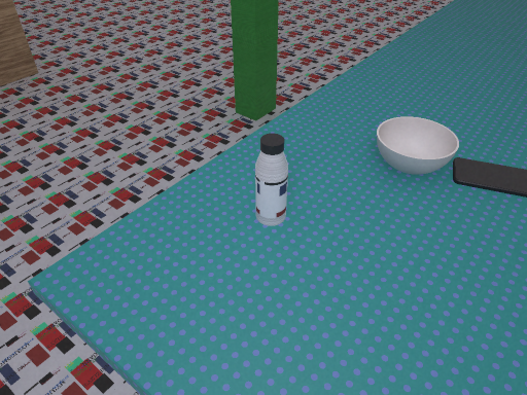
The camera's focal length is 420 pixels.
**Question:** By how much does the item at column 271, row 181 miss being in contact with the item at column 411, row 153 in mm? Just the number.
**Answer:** 182

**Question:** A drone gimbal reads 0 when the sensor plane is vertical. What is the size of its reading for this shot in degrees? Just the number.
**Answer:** 40

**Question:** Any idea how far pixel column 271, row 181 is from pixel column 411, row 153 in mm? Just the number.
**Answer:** 307

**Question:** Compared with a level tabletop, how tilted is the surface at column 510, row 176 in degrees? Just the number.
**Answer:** 0

